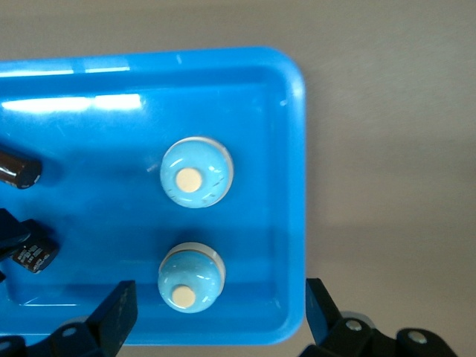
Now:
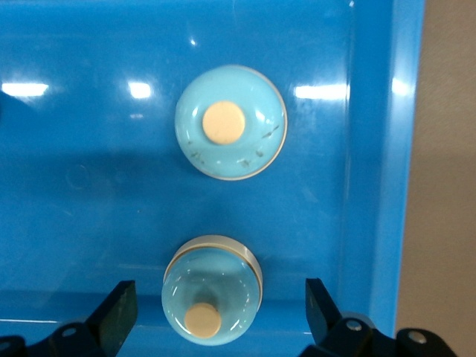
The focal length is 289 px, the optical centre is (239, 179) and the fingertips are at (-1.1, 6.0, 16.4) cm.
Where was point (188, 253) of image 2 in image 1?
[174, 255]
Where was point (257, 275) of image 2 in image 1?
[219, 267]
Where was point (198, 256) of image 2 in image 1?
[180, 257]
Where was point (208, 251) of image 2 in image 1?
[187, 253]
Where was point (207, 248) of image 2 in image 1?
[186, 251]
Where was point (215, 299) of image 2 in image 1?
[191, 283]
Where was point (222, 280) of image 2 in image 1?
[196, 271]
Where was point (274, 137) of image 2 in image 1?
[221, 184]
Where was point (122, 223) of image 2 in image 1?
[128, 235]
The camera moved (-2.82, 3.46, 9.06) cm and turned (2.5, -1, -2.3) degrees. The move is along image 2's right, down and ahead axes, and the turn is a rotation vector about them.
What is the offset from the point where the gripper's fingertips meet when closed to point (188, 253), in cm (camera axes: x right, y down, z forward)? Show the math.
Same point in image 1: (174, 255)
Lens distortion: small
With the camera's turn undone = (174, 255) rotated by (-2.5, 1, 2.3) degrees = (175, 266)
Parallax in x = 175 - 188 = -13 px
Pixels from centre = 175 - 239 = -64 px
Depth = (focal length × move right - pixels from centre × move ahead) / parallax = (289 × (-2.82) - (-64) × 9.06) / (-13) = (-814.98 - (-579.84)) / (-13) = -235.14 / (-13) = 18.1 cm
Right of the camera = (x - centre x) × depth / focal length = (188 - 239) × 18.1 / 289 = -3.2 cm
Down from the camera = (y - centre y) × depth / focal length = (253 - 179) × 18.1 / 289 = 4.6 cm
From the fingertips = (right, down, depth) - fingertips = (-3.2, 4.6, 18.1) - (-1.1, 6.0, 16.4) = (-2.1, -1.4, 1.7) cm
Between the fingers? no
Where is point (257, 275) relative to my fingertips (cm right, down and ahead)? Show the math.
Same point in image 1: (219, 267)
Lens distortion: small
With the camera's turn undone = (219, 267) rotated by (-2.5, 1, 2.3) degrees = (220, 280)
Parallax in x = 220 - 257 = -37 px
Pixels from centre = 220 - 239 = -19 px
Depth = (focal length × move right - pixels from centre × move ahead) / parallax = (289 × (-2.82) - (-19) × 9.06) / (-37) = (-814.98 - (-172.14)) / (-37) = -642.84 / (-37) = 17.4 cm
Right of the camera = (x - centre x) × depth / focal length = (257 - 239) × 17.4 / 289 = 1.1 cm
Down from the camera = (y - centre y) × depth / focal length = (275 - 179) × 17.4 / 289 = 5.8 cm
From the fingertips = (right, down, depth) - fingertips = (1.1, 5.8, 17.4) - (-1.1, 6.0, 16.4) = (2.2, -0.2, 1.0) cm
Between the fingers? maybe
